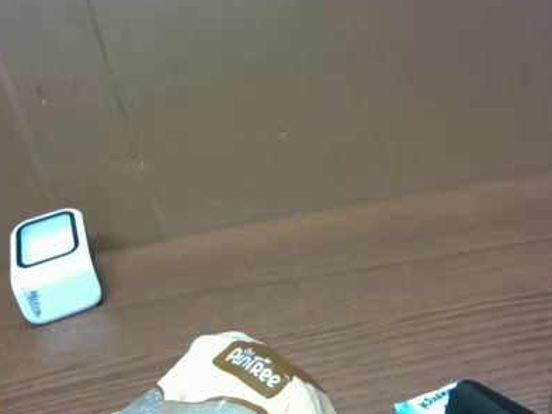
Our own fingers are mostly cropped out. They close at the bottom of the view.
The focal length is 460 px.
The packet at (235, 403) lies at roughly 0.30 metres from the camera.
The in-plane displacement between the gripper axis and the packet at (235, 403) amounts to 0.00 metres right and 0.15 metres down.
